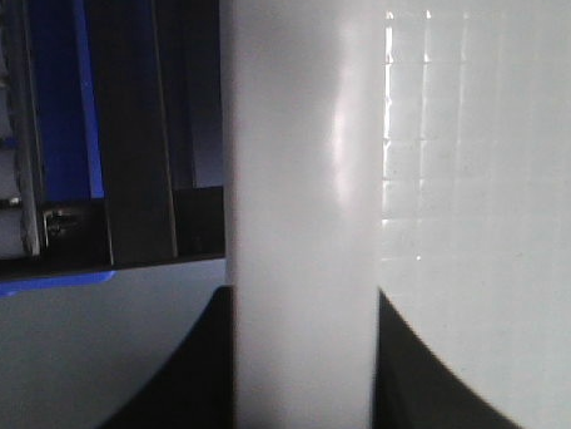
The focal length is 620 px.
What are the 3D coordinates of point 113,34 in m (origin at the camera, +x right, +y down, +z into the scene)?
(-0.092, -0.096, 0.329)

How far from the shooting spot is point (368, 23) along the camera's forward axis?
75 mm

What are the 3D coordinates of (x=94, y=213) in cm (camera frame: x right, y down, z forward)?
(-11.0, -0.1, 36.3)

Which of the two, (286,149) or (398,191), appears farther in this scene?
(398,191)

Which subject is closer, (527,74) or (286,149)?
(286,149)

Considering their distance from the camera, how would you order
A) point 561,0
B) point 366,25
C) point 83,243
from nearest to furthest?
point 366,25 → point 561,0 → point 83,243

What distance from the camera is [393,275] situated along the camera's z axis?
0.299 meters

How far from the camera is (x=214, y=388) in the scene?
0.277 ft

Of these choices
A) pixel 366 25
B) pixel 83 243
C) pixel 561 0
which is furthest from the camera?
pixel 83 243

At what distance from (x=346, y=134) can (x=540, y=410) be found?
11.39 inches

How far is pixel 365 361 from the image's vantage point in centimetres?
8.6

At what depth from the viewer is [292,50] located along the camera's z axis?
0.249 feet

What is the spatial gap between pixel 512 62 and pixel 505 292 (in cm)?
11.1

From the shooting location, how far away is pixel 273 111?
7.8cm

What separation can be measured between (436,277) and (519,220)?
49mm

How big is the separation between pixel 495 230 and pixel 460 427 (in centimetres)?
24.0

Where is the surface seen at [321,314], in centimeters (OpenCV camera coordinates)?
(0.5, 1.3, 8.4)

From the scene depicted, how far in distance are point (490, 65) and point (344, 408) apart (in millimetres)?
236

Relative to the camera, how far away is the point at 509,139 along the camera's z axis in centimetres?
29.2

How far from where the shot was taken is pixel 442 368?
0.089m

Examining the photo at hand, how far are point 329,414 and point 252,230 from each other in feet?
0.090

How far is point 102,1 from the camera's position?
1.072 feet
